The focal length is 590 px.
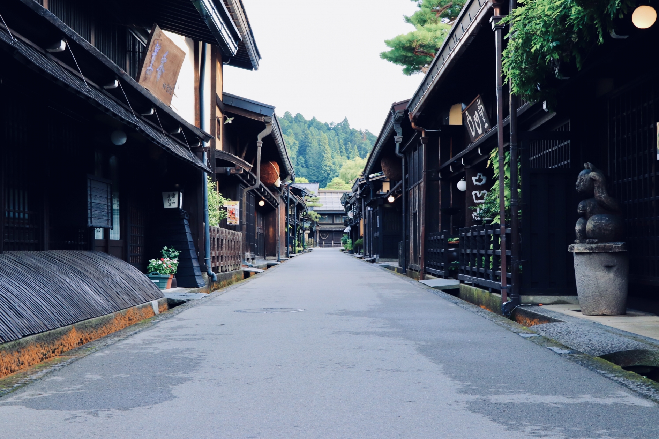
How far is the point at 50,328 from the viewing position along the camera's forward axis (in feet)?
20.0

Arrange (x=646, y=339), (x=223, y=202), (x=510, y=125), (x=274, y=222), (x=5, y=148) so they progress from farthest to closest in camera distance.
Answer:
1. (x=274, y=222)
2. (x=223, y=202)
3. (x=510, y=125)
4. (x=5, y=148)
5. (x=646, y=339)

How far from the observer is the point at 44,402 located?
14.0 ft

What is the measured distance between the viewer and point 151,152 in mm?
12445

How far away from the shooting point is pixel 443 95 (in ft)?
53.4

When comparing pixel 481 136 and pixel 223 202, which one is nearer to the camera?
pixel 481 136

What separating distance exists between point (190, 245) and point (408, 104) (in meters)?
8.60

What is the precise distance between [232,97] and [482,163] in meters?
10.1

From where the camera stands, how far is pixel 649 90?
27.1 feet

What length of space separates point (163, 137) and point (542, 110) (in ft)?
23.4

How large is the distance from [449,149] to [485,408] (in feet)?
49.3

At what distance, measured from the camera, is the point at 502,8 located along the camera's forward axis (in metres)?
9.77

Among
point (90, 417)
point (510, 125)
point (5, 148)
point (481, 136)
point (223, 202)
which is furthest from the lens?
point (223, 202)

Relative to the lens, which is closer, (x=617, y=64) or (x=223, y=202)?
(x=617, y=64)

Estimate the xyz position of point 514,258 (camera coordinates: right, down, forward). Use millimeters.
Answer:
(2961, 626, 9439)

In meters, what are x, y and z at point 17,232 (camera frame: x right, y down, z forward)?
(-4.31, 0.18, 8.17)

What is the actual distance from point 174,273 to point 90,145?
4.53 meters

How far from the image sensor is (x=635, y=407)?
13.3ft

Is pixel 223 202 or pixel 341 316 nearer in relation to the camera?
pixel 341 316

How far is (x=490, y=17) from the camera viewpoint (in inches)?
403

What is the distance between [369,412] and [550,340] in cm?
368

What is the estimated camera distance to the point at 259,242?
35.8 meters

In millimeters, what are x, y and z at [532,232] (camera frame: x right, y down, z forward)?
(3351, 213, 9712)
